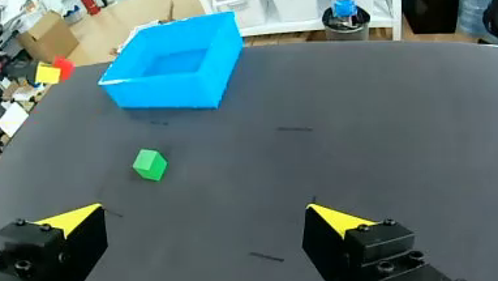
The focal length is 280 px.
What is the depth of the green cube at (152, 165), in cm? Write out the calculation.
Actual span ~ 4.6 cm
Edges: (134, 159), (166, 170)
Span in pixels = sqrt((166 - 134)**2 + (170 - 159)**2) = 34 px
Depth = focal length * actual span / span in pixels = 280 * 4.6 / 34 = 37.9 cm
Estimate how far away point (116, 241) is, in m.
0.32
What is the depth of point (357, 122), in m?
0.30
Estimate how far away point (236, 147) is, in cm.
35.4
